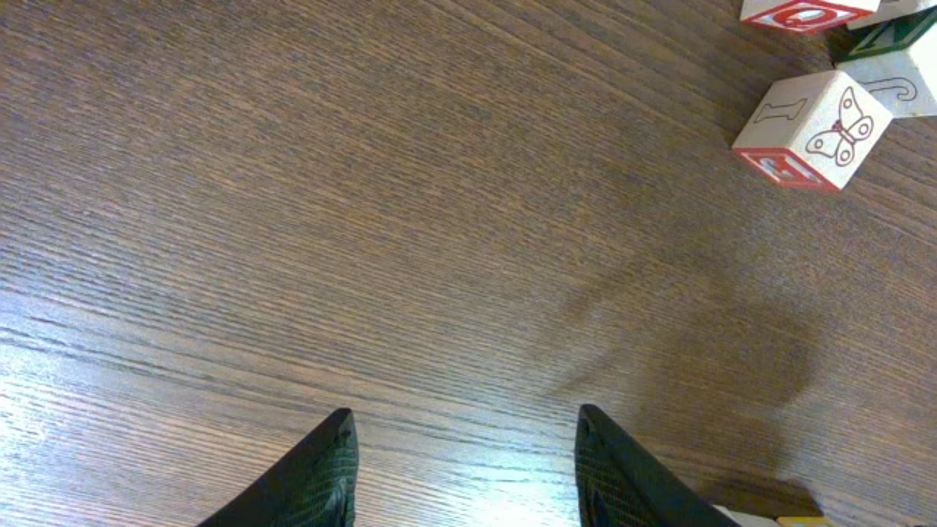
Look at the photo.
**Question:** does the butterfly cube at 817,123 fall within 0.07 meters of gripper tips
[A] Yes [B] No
**Answer:** B

